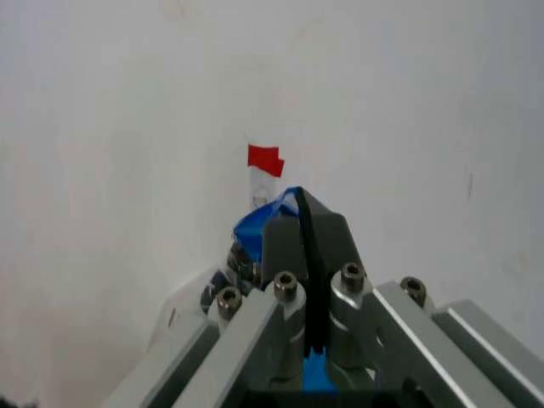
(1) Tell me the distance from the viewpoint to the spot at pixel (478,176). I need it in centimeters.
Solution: 31.4 centimeters
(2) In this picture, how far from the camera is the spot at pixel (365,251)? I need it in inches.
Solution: 14.4 inches
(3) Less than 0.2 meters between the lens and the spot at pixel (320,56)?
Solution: no
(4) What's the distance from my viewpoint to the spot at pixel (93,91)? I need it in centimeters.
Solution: 55.6 centimeters
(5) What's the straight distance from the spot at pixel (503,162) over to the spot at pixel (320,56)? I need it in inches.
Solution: 9.3 inches
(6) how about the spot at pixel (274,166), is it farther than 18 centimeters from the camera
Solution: yes
